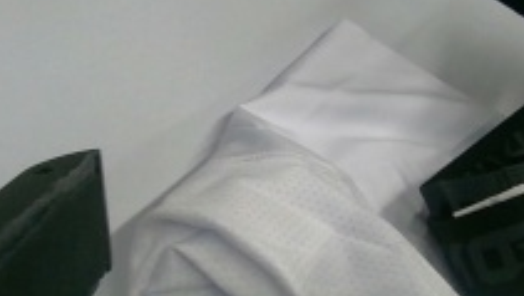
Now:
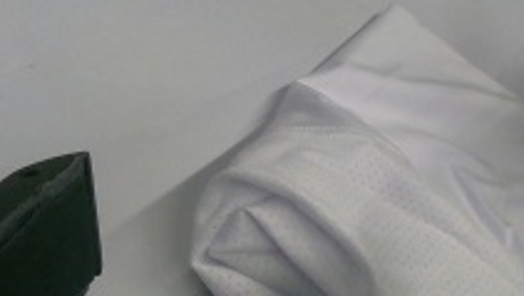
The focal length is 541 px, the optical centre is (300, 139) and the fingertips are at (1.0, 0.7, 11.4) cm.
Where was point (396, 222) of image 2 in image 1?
[323, 240]
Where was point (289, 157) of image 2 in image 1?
[216, 190]
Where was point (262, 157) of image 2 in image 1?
[188, 194]
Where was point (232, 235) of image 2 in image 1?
[165, 274]
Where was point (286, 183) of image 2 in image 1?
[210, 216]
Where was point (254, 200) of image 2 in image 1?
[183, 237]
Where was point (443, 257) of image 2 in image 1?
[373, 269]
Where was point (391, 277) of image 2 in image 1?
out of view
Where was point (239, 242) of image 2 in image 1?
[173, 281]
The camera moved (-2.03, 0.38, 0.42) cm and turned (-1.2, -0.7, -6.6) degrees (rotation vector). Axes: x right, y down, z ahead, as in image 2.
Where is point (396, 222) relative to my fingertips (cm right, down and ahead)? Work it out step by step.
In image 1: (323, 240)
Lens distortion: small
Corrected for the turn = (323, 240) rotated by (1.2, 0.7, 6.6) degrees = (318, 231)
Shift in x = 318 − 396 = -78 px
Pixels from centre = 318 − 300 = 18 px
Depth = (focal length × move right − pixels from centre × move ahead) / shift = (541 × (-2.03) − 18 × 0.42) / (-78) = (-1098.23 − 7.56) / (-78) = -1105.79 / (-78) = 14.2 cm
Right of the camera = (x − centre x) × depth / focal length = (396 − 300) × 14.2 / 541 = 2.5 cm
Down from the camera = (y − centre y) × depth / focal length = (222 − 139) × 14.2 / 541 = 2.2 cm
Offset = (right, down, depth) − fingertips = (2.5, 2.2, 14.2) − (1.0, 0.7, 11.4) = (1.5, 1.5, 2.8) cm
If I closed now, would that point be between the fingertips? no
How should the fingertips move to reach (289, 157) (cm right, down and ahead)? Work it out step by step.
In image 1: (216, 190)
Lens distortion: small
Corrected for the turn = (216, 190) rotated by (1.2, 0.7, 6.6) degrees = (218, 169)
Shift in x = 218 − 289 = -71 px
Pixels from centre = 218 − 300 = -82 px
Depth = (focal length × move right − pixels from centre × move ahead) / shift = (541 × (-2.03) − (-82) × 0.42) / (-71) = (-1098.23 − (-34.44)) / (-71) = -1063.79 / (-71) = 15.0 cm
Right of the camera = (x − centre x) × depth / focal length = (289 − 300) × 15.0 / 541 = -0.3 cm
Down from the camera = (y − centre y) × depth / focal length = (157 − 139) × 15.0 / 541 = 0.5 cm
Offset = (right, down, depth) − fingertips = (-0.3, 0.5, 15.0) − (1.0, 0.7, 11.4) = (-1.3, -0.2, 3.6) cm
If I closed now, would that point be between the fingertips? no
